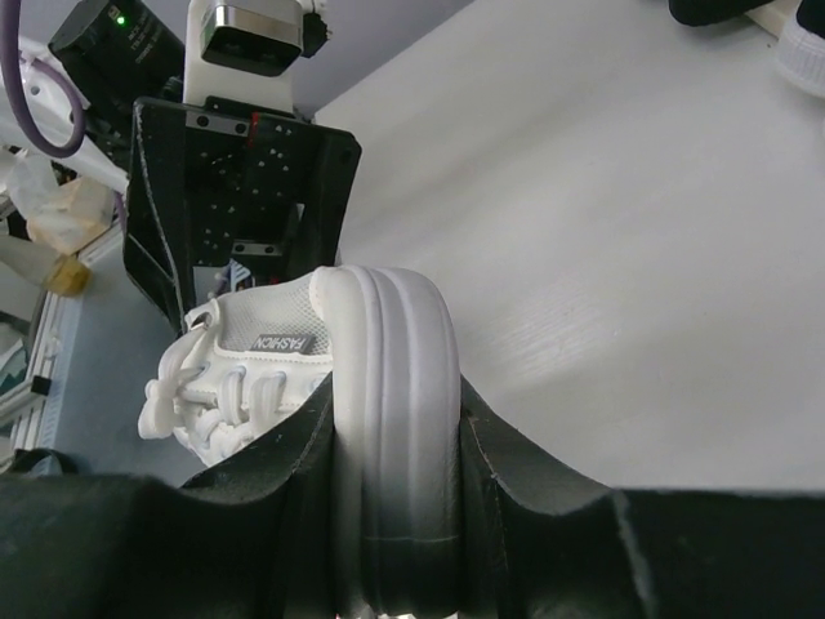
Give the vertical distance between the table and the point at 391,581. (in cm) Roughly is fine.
28
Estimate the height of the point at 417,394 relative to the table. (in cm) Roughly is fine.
29
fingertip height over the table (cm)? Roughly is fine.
25
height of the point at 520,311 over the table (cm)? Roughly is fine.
0
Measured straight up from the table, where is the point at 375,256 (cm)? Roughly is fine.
0
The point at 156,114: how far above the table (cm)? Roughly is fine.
29
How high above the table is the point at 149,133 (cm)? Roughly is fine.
29
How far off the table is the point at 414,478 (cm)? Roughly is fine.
29
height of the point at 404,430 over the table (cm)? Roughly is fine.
29
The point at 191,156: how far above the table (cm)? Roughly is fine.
26
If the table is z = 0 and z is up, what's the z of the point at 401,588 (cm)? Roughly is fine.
28
